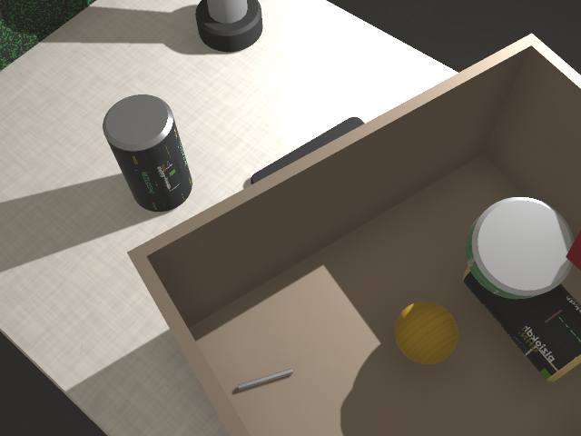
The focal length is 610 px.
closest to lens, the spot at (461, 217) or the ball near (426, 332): The ball near (426, 332).
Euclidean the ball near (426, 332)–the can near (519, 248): 4 inches.
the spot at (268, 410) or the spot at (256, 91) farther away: The spot at (256, 91).
